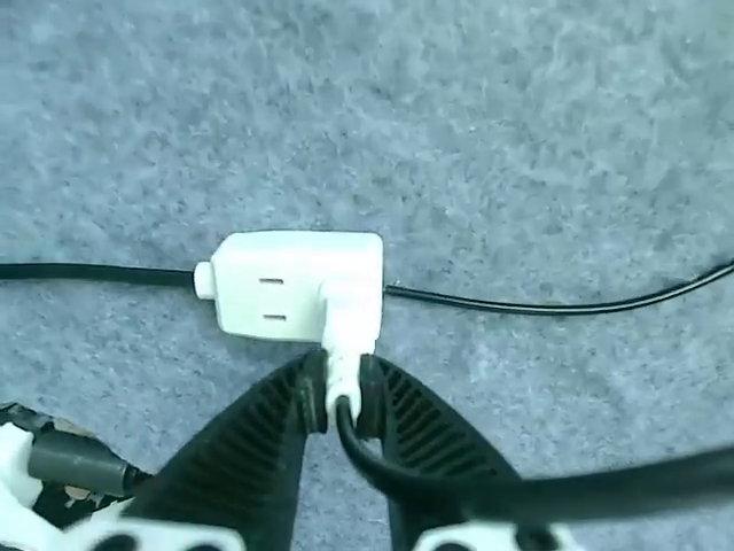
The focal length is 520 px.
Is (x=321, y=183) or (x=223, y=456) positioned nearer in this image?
(x=223, y=456)

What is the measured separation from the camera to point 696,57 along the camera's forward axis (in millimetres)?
141

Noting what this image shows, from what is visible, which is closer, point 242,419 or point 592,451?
point 242,419

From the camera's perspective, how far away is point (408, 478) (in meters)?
0.086

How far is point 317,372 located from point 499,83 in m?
0.093

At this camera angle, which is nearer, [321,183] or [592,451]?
[321,183]

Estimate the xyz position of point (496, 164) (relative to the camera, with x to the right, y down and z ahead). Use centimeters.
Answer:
(3.4, -3.3, 15.2)

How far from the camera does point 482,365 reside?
17.7 centimetres

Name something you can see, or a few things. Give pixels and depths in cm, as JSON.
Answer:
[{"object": "socket block", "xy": [287, 281], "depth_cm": 14.4}, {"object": "plug", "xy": [348, 327], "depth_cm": 13.2}]

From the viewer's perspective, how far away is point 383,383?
0.119 metres

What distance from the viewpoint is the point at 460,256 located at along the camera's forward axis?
0.533 feet

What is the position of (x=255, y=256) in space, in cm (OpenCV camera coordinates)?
(-3.5, -0.5, 14.3)

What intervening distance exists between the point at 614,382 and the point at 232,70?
0.157 m

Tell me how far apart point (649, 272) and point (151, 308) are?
16.0 centimetres

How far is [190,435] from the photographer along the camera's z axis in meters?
0.190

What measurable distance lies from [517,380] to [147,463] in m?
0.139

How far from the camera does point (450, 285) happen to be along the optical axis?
16.6cm

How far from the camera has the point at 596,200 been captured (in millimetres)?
155
